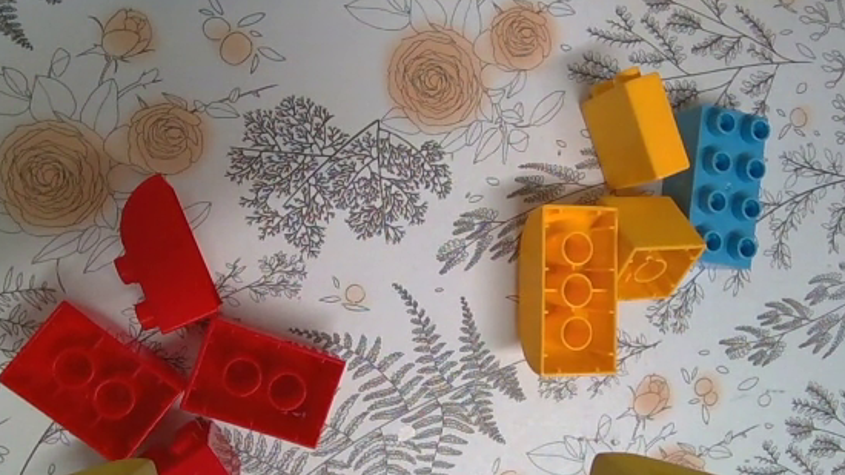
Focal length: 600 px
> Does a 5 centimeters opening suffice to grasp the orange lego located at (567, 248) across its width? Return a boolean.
true
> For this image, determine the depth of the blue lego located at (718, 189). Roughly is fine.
About 23 centimeters from the camera.
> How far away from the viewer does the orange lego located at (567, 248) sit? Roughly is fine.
It's about 23 centimeters away.
